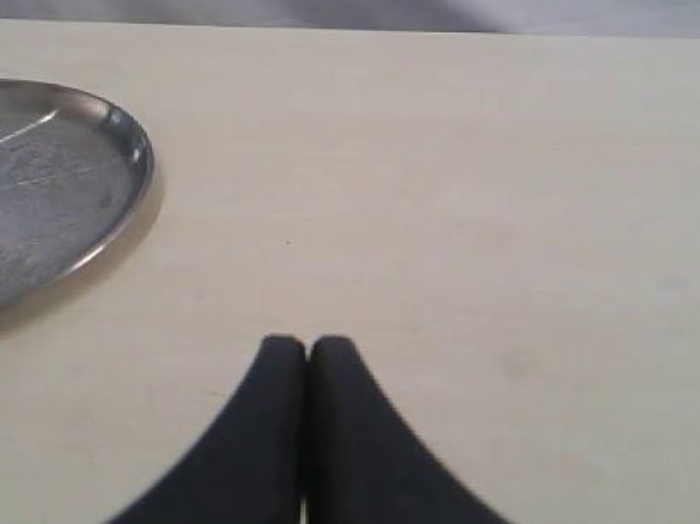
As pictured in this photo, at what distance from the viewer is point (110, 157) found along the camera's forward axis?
0.47 metres

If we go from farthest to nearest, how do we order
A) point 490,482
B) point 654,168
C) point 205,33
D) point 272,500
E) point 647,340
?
point 205,33 > point 654,168 > point 647,340 > point 490,482 > point 272,500

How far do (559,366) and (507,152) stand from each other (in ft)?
0.56

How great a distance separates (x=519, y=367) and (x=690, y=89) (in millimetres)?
295

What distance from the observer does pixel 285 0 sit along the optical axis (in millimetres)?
800

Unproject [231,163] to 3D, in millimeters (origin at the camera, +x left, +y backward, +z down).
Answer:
(69, -481, -57)

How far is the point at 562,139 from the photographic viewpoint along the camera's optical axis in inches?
19.98

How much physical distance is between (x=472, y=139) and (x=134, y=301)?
23.3cm

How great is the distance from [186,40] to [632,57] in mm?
323

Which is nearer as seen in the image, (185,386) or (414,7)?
(185,386)

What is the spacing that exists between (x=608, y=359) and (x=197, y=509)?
0.31m

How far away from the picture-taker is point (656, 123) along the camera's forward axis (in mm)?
523

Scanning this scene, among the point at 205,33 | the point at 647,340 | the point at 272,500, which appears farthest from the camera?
the point at 205,33

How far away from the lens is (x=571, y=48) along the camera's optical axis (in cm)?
61.5

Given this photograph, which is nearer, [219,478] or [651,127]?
[219,478]

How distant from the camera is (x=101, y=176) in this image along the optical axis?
45.5 cm

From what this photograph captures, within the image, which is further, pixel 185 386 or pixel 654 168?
pixel 654 168

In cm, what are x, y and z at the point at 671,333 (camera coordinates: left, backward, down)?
(-13.6, -37.7, 3.0)

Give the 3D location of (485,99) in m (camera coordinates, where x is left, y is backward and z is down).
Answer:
(-0.088, -0.549, -0.106)

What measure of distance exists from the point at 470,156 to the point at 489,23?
35.4 centimetres

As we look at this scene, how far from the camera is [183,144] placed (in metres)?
0.50

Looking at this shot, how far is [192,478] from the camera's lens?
7.9cm

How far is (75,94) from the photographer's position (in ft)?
1.65
